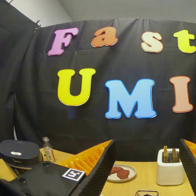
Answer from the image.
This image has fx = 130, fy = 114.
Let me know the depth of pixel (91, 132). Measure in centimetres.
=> 96.8 centimetres
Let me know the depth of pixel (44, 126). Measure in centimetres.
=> 107.0 centimetres
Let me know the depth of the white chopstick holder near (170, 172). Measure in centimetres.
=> 40.6 centimetres
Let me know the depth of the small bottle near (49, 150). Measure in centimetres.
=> 74.8 centimetres
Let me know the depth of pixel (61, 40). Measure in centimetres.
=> 117.5 centimetres
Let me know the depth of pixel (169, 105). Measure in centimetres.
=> 84.3 centimetres
